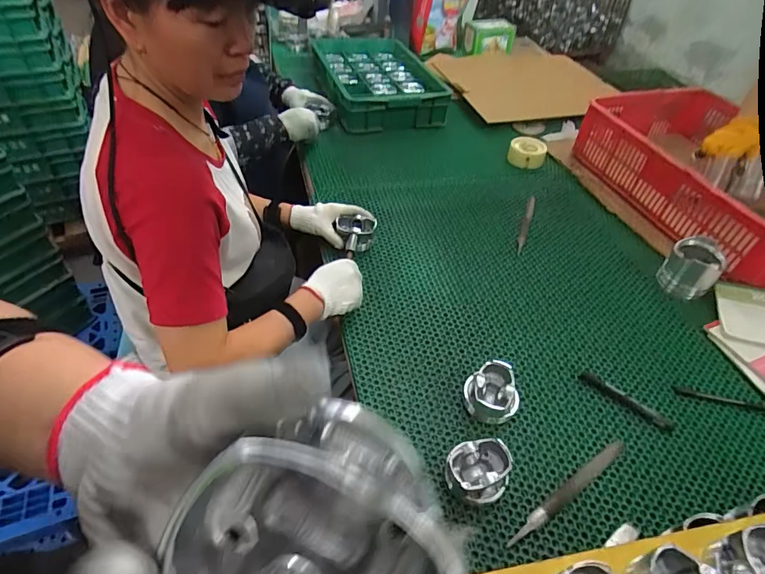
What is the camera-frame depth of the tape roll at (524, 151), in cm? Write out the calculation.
Opposite edges: (507, 153), (547, 153)
Actual size across the line of sight: about 11.0 cm
Size in the image = 547 - 507 = 40 px
Focal length: about 440 px
Distance from the camera = focal length * actual size / size in the image = 440 * 11.0 / 40 = 121.0 cm
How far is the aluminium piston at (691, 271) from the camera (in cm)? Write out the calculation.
Opposite edges: (711, 238), (673, 296)
Actual size across the line of sight: about 13.7 cm
Size in the image = sqrt((711 - 673)^2 + (296 - 238)^2) = 69 px
Distance from the camera = focal length * actual size / size in the image = 440 * 13.7 / 69 = 87.4 cm
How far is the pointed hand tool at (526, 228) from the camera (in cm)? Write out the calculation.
Opposite edges: (533, 195), (517, 253)
Actual size across the line of sight: about 14.0 cm
Size in the image = sqrt((533 - 517)^2 + (253 - 195)^2) = 60 px
Distance from the camera = focal length * actual size / size in the image = 440 * 14.0 / 60 = 102.7 cm
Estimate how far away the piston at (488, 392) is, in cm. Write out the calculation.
Opposite edges: (492, 359), (492, 424)
Actual size across the line of sight: about 10.0 cm
Size in the image = 424 - 359 = 65 px
Distance from the camera = focal length * actual size / size in the image = 440 * 10.0 / 65 = 67.7 cm
